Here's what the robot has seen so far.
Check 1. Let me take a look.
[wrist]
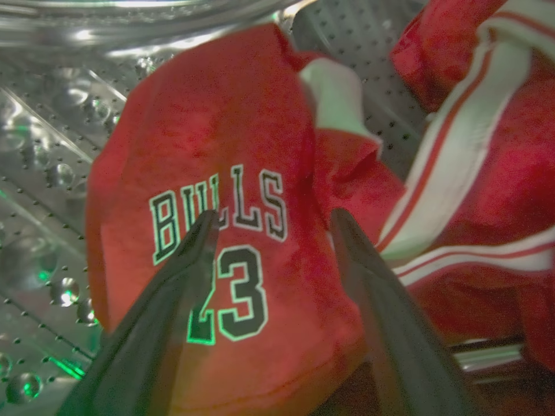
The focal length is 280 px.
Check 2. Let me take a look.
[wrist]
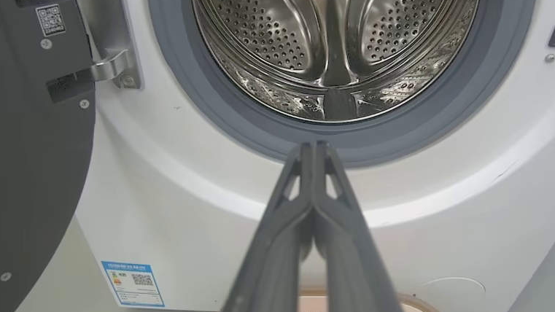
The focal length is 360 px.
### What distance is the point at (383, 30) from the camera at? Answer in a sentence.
It's 68.7 cm away.

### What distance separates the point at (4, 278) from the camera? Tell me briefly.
Close to 31.4 cm.

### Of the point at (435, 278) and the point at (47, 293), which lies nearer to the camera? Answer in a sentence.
The nearer one is the point at (435, 278).

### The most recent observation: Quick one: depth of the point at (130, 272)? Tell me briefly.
About 53.5 cm.

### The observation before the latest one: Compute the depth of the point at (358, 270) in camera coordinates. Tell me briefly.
7.6 cm from the camera.

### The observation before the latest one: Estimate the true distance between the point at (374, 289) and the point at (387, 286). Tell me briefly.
About 0.3 cm, straight-line.

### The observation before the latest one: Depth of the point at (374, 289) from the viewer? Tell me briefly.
About 7.0 cm from the camera.

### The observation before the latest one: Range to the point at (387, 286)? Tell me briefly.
Approximately 6.9 cm.

